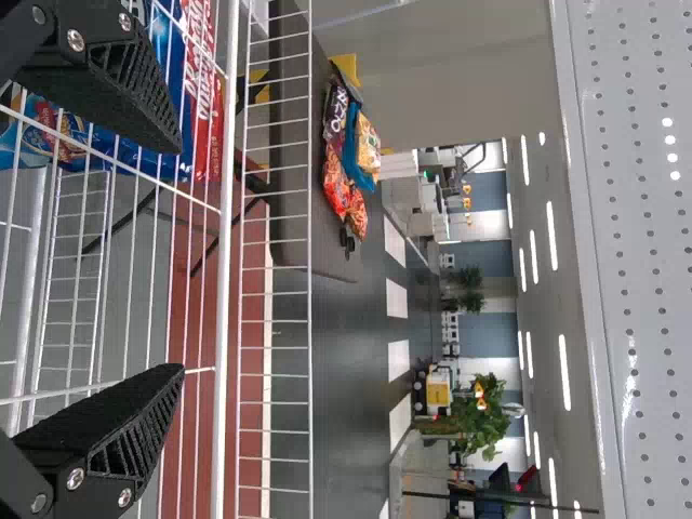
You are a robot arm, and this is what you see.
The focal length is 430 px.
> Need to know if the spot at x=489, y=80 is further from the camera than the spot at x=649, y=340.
Yep
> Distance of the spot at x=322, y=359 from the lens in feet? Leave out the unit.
11.2
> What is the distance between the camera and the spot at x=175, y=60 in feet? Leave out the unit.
1.4
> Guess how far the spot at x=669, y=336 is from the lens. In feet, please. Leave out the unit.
1.1
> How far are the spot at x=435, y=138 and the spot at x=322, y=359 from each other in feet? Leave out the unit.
6.6
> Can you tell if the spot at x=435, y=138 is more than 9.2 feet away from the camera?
Nope
